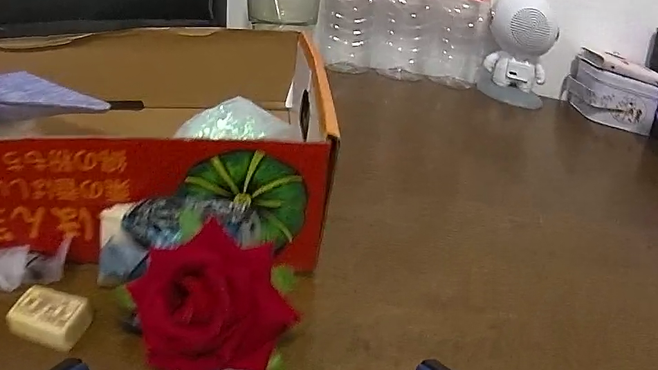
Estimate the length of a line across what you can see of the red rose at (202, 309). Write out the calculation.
Real size: about 5.0 cm
Opposite edges: (142, 333), (272, 283)
Size in pixels = sqrt((272 - 142)^2 + (333 - 283)^2) = 139 px
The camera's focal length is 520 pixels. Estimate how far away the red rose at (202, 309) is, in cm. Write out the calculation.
Depth = focal length * real size / size in pixels = 520 * 5.0 / 139 = 18.7 cm
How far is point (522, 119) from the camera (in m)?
0.473
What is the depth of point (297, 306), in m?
0.230
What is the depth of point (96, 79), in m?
0.415
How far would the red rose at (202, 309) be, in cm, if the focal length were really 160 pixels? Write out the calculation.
Depth = focal length * real size / size in pixels = 160 * 5.0 / 139 = 5.8 cm
